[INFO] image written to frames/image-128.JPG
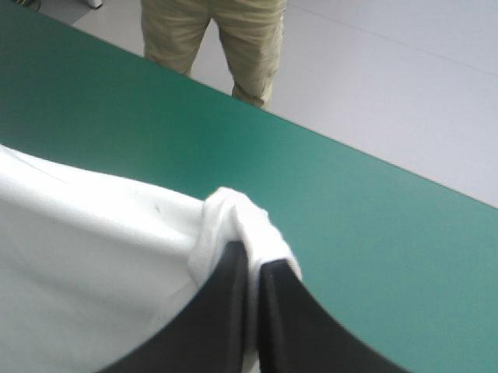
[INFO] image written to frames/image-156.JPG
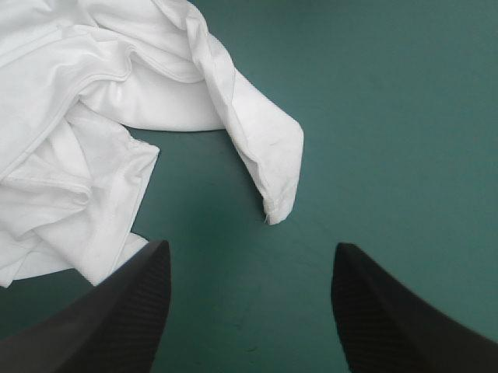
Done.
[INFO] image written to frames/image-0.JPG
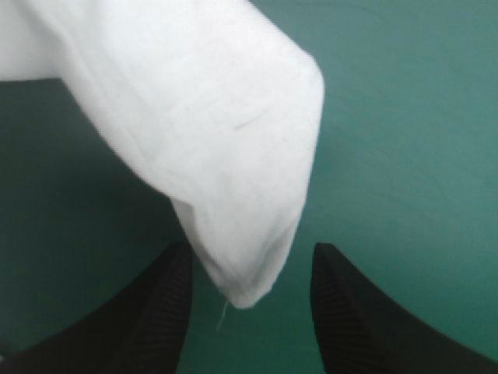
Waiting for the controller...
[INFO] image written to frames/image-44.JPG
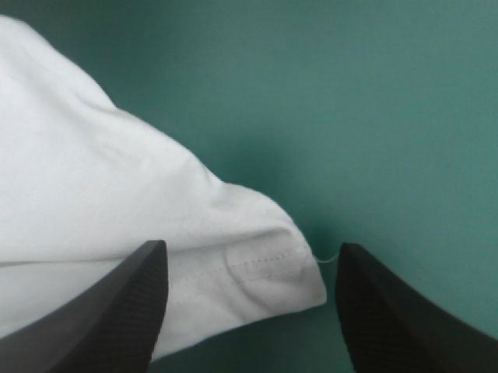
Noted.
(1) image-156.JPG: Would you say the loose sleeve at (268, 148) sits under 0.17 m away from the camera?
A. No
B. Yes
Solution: A
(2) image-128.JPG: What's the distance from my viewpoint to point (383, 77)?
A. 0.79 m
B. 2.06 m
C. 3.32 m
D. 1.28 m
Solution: B
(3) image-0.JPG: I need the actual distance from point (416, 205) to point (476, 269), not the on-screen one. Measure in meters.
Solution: 0.04 m
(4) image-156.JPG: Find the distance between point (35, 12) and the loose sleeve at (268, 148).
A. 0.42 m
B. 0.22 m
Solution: B
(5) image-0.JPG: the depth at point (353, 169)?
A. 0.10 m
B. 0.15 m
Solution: B
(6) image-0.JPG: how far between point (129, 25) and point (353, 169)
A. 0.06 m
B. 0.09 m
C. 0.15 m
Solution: B
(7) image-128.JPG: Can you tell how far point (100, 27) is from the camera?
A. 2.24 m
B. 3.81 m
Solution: A
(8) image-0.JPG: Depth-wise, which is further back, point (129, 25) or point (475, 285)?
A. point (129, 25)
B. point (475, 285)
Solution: B
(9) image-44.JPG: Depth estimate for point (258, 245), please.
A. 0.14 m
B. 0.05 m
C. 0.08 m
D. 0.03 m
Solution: A
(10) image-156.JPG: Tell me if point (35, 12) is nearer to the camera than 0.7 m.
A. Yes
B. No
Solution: A
